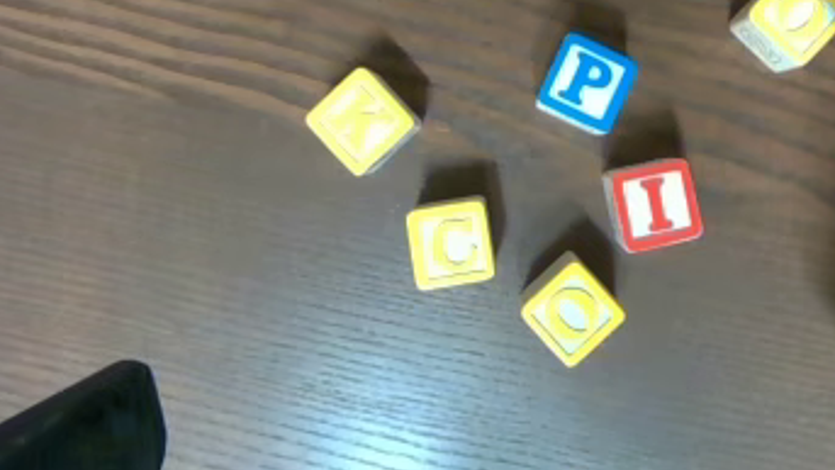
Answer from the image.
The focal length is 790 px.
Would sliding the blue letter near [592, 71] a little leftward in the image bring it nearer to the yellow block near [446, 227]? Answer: yes
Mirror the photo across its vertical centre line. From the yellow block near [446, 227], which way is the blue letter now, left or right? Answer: left
